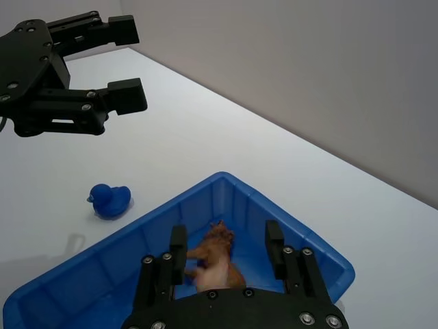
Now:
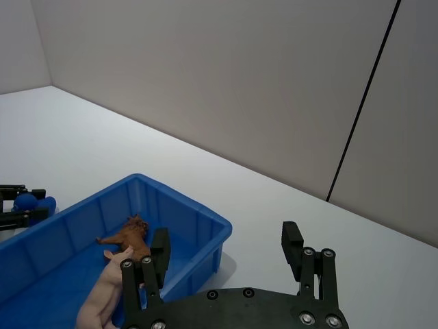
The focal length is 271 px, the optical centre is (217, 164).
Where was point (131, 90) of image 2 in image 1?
[212, 56]
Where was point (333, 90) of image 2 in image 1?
out of view
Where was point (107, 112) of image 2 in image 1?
[183, 80]
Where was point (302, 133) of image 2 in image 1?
out of view
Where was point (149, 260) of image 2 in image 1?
on the gripper
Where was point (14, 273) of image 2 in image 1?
[89, 284]
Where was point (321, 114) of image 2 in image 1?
out of view
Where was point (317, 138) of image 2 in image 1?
out of view
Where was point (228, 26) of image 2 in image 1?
out of view
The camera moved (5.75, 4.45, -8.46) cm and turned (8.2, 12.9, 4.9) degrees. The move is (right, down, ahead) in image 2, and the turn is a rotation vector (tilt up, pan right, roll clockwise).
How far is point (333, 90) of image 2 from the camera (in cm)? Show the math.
In image 1: out of view, so can't triangulate
Depth ≈ 41.7 cm
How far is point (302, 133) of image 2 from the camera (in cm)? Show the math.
In image 1: out of view, so can't triangulate
Depth ≈ 47.7 cm
